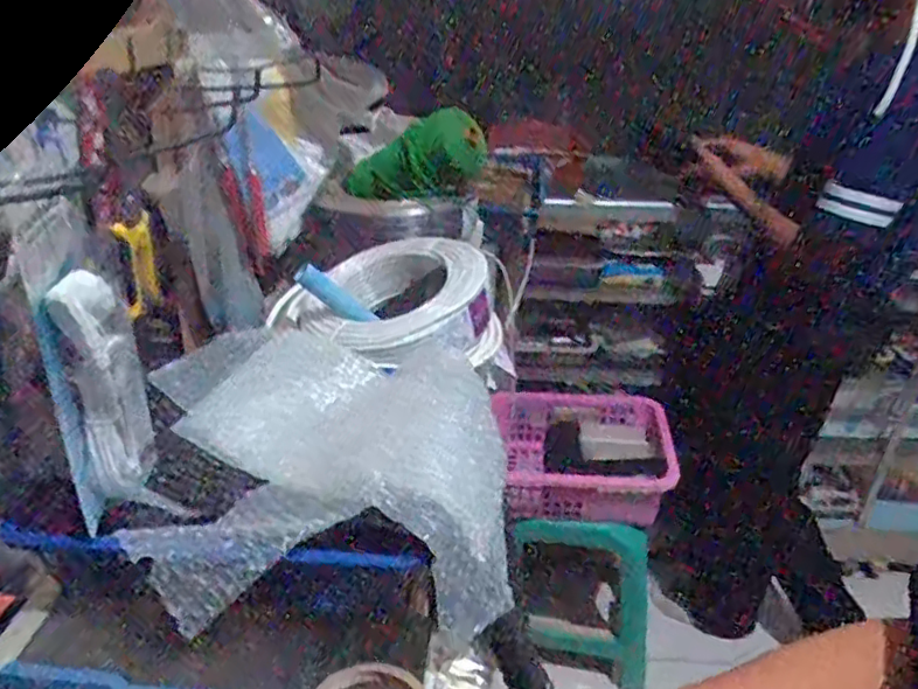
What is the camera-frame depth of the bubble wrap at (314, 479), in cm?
63.9
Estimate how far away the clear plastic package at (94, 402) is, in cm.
49.7
